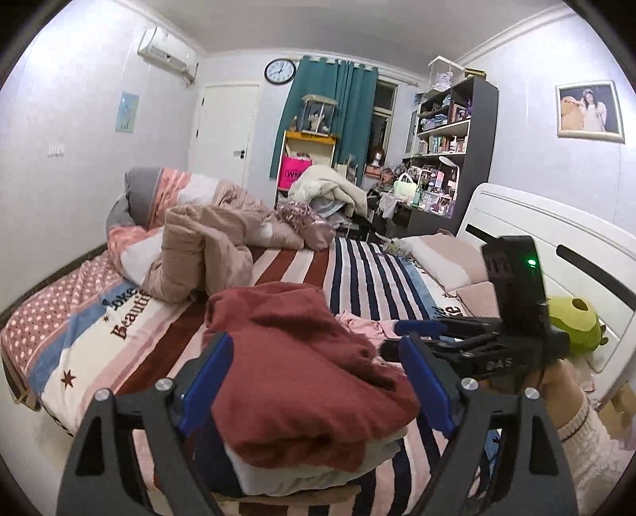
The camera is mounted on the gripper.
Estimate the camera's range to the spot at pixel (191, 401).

6.8 cm.

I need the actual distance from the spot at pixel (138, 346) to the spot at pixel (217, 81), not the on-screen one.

354.9 cm.

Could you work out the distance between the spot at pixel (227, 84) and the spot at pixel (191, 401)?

369.0 cm.

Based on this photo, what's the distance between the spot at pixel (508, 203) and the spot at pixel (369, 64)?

262.5 cm.

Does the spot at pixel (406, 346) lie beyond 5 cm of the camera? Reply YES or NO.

YES.

